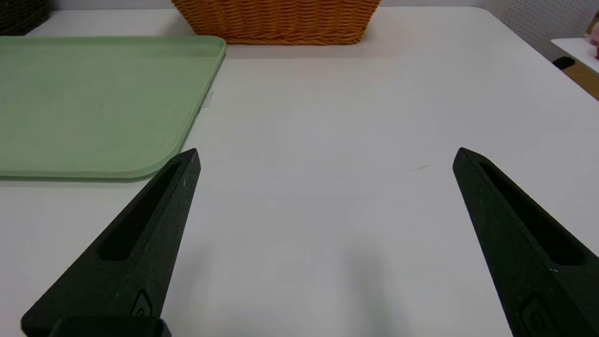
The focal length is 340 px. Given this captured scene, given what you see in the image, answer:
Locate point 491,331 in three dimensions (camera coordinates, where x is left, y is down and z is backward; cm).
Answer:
(-9.9, 8.4, -17.0)

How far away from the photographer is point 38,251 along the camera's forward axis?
208 millimetres

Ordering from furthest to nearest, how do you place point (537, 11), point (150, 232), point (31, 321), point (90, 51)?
point (537, 11), point (90, 51), point (150, 232), point (31, 321)

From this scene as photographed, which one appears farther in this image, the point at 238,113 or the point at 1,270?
the point at 238,113

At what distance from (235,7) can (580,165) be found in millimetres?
389

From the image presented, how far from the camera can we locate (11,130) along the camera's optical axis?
302 mm

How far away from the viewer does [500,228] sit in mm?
98

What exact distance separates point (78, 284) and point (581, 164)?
1.120 feet

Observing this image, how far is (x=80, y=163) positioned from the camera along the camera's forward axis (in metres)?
0.27

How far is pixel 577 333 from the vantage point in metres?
0.07

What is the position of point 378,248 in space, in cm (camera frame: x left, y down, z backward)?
(-4.9, 5.0, -20.9)

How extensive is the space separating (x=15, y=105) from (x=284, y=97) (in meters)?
0.27

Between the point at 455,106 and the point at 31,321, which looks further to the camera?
the point at 455,106

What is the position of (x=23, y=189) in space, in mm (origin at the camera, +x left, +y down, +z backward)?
(210, 16, -250)

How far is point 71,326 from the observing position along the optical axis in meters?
0.06

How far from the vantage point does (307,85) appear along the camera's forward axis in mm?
375

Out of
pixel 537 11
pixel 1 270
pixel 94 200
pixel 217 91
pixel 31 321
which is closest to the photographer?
pixel 31 321

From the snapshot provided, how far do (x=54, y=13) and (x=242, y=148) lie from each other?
53.9 cm

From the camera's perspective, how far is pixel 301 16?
0.42 meters

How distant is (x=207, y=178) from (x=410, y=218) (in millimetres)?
152

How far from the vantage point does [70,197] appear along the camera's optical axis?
0.24 metres

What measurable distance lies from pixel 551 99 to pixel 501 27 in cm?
21.9

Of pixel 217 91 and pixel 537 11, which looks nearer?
pixel 217 91
